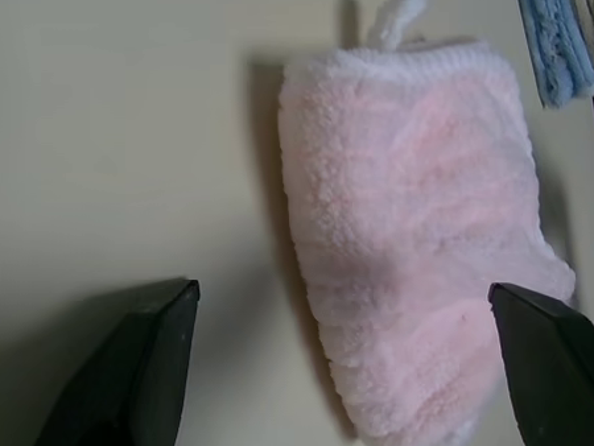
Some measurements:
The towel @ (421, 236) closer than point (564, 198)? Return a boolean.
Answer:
True
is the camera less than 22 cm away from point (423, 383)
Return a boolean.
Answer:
True
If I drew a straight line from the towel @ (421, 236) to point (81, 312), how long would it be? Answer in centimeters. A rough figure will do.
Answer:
About 10 cm.
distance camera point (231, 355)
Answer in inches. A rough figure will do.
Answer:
About 5 in.
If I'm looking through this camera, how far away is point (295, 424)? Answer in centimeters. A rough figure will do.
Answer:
About 15 cm.
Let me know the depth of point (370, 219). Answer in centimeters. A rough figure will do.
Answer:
About 15 cm.
